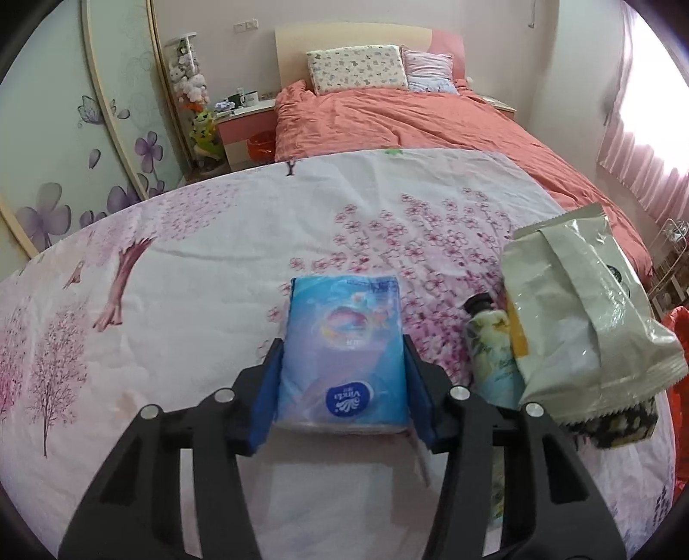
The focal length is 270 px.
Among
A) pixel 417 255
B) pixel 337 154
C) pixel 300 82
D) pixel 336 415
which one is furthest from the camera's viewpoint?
pixel 300 82

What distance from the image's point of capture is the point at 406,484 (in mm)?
84

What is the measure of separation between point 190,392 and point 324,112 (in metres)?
1.308

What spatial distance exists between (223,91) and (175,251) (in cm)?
198.7

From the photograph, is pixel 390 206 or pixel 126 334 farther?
pixel 390 206

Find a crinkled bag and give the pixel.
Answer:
(577, 315)

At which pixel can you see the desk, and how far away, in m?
(194, 267), 0.163 m

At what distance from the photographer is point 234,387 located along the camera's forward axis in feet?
0.263

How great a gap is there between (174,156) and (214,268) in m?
2.008

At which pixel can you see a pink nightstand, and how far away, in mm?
[246, 125], 1396 mm

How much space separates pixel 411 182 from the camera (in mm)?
215

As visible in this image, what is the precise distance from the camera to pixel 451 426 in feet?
0.211

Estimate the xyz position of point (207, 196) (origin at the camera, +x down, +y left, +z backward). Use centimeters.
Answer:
(-8.1, 12.9, -21.9)

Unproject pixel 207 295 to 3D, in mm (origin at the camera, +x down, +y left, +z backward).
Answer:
(9, 84, -148)

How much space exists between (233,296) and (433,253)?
12.6cm

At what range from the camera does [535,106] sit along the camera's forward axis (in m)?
1.778

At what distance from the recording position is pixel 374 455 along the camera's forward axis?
9.3cm

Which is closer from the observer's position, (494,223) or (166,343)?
(166,343)

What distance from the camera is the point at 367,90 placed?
135.6 centimetres

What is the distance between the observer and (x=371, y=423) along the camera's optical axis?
0.087 meters

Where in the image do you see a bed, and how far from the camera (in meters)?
(431,125), 1.006 meters
